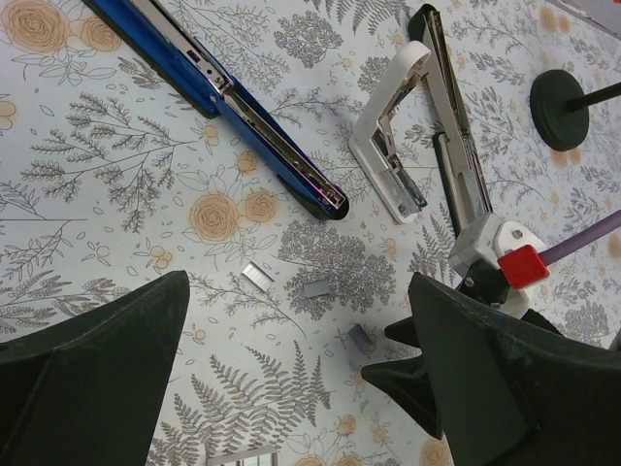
Input: the depth at the surface at (x=330, y=113), in millimeters?
Output: 367 millimetres
Input: Depth to the surface at (x=451, y=143), please. (Unit: millimeters)
Output: 412 millimetres
Input: Tell me the distance from the viewpoint to the surface at (x=264, y=46). (Unit: millimeters)
Output: 343 millimetres
Input: How far from the camera would you say the surface at (x=228, y=221) is, in millimeters?
Output: 313 millimetres
Input: How far is the surface at (x=337, y=229) from where the picture was taken, in millimeters?
Output: 359 millimetres
